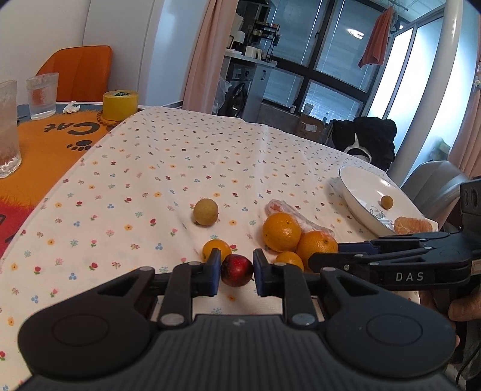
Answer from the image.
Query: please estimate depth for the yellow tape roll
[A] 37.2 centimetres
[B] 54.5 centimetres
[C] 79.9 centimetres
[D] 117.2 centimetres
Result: A
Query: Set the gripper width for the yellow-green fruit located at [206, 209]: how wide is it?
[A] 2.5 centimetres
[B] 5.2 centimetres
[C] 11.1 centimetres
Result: A
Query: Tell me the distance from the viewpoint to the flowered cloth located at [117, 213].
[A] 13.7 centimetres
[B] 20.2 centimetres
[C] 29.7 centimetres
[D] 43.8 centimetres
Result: B
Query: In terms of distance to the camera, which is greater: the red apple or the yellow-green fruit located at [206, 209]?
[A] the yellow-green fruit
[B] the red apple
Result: A
